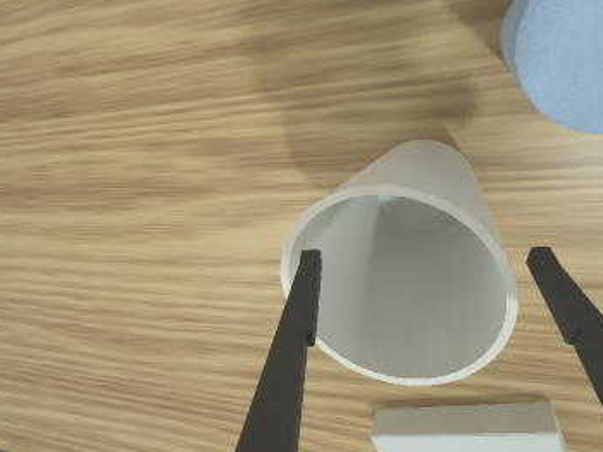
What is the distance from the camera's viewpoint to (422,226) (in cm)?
20.5

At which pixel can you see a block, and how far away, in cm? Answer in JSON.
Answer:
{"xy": [474, 442], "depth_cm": 23.6}

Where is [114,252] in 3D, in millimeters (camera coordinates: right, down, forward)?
(-137, 18, 320)

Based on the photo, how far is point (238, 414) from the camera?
1.170 ft

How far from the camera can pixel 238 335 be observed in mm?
309

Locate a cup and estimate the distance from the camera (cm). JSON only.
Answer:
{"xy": [409, 269], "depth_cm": 18.5}

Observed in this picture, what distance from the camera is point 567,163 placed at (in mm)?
165

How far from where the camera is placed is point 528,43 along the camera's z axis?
90 mm

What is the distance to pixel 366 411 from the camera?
29.4 cm

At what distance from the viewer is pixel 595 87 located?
88 mm

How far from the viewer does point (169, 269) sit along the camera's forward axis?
0.305m
